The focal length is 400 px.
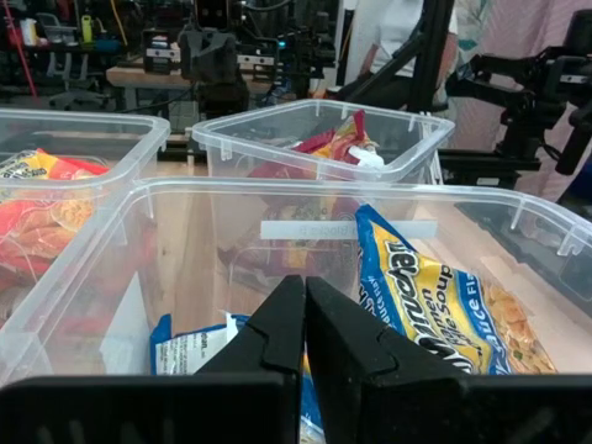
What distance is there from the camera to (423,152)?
13.48 inches

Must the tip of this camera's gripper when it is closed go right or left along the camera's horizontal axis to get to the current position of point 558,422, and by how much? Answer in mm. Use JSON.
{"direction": "right", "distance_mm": 22}

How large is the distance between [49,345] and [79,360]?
0.085ft

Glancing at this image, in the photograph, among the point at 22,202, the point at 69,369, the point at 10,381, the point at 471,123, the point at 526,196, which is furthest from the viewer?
the point at 471,123

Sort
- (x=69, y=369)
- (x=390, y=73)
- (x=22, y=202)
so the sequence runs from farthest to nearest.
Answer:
(x=390, y=73)
(x=22, y=202)
(x=69, y=369)

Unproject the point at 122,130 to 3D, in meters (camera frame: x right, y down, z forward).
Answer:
(-0.169, -0.090, 0.376)

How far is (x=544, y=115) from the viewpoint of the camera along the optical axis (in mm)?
829

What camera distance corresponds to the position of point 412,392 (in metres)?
0.046

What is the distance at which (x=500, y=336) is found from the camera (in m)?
0.241

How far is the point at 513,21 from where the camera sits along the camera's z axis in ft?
9.806

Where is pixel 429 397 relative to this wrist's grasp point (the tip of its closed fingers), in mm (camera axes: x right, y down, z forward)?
(13, -2, -67)

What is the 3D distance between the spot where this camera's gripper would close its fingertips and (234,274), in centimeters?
17.4

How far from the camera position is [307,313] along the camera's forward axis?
0.296 feet

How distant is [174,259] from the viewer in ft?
0.854

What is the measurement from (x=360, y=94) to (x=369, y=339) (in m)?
0.732

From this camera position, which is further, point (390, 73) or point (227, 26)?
point (390, 73)

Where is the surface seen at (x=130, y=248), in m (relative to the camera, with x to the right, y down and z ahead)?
(-0.095, 0.015, 0.220)

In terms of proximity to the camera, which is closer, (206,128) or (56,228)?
(56,228)

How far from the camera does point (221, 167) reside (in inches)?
13.50

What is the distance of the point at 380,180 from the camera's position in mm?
283

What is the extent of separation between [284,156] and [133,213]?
0.410 ft

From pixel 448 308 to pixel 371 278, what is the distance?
1.84 inches

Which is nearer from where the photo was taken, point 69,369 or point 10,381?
point 10,381

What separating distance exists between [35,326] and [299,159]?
0.207m

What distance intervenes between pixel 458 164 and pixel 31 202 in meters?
0.804

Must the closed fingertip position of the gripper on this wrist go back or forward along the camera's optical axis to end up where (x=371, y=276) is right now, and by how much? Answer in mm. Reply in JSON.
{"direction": "forward", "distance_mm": 119}

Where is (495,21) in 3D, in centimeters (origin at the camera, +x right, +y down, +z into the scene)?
(153.1, -155.2, 319.8)
